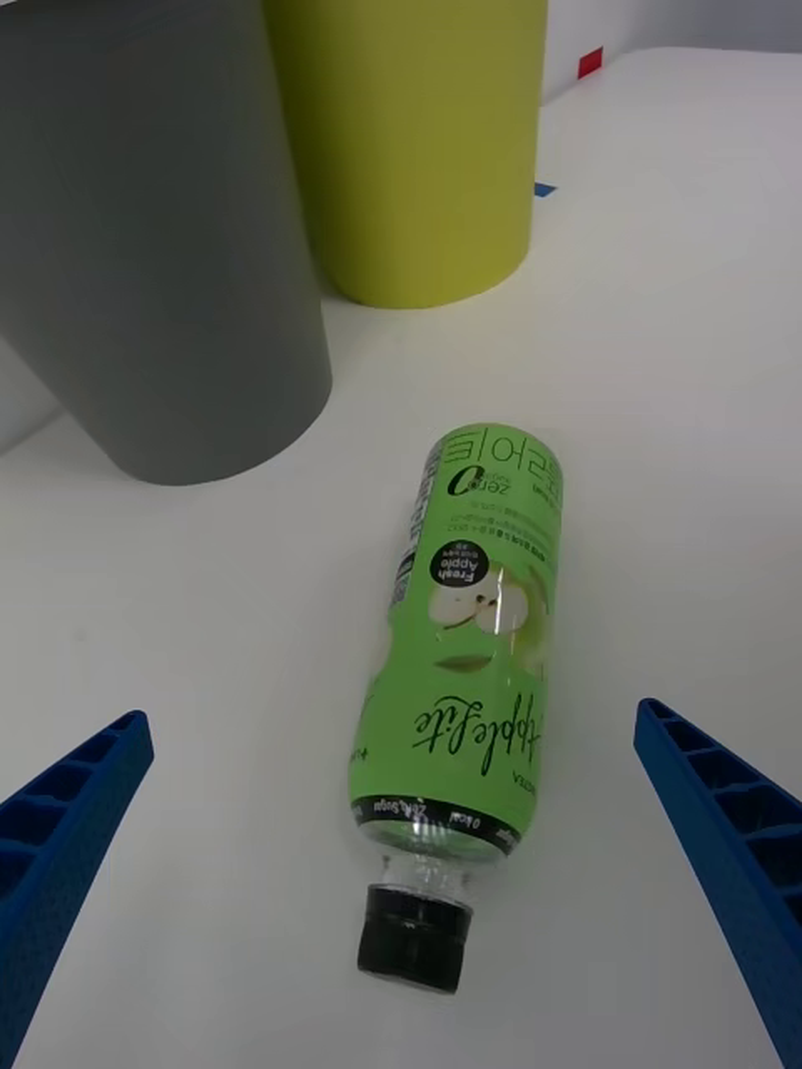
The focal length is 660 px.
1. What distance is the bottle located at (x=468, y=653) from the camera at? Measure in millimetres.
216 millimetres.
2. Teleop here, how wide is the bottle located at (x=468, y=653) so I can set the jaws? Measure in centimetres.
6.0 centimetres.
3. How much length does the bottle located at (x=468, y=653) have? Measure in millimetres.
201 millimetres.
